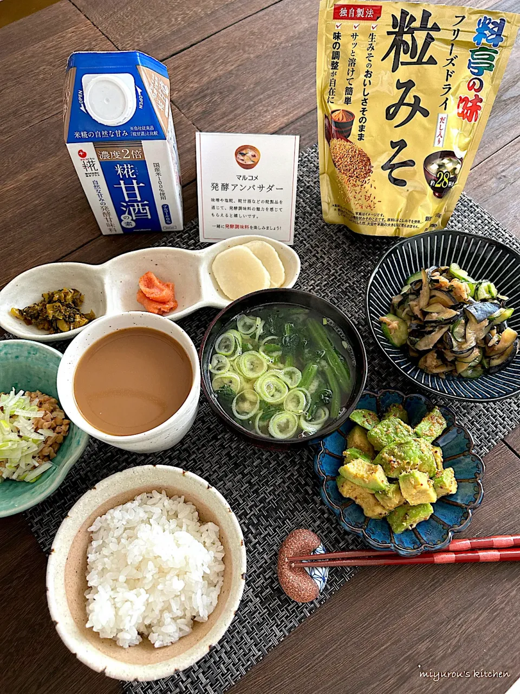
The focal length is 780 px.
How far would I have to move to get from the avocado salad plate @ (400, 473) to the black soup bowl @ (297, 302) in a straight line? roughly 142 mm
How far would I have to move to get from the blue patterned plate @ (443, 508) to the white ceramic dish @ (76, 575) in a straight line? roughly 254 mm
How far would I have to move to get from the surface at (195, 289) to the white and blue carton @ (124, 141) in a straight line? roughly 127 mm
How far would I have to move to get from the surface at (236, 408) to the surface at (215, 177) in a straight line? roughly 203 mm
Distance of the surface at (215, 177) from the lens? roughly 641 mm
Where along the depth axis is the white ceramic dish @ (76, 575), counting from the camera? roughly 510 mm
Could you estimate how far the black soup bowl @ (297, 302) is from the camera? roughly 573 mm
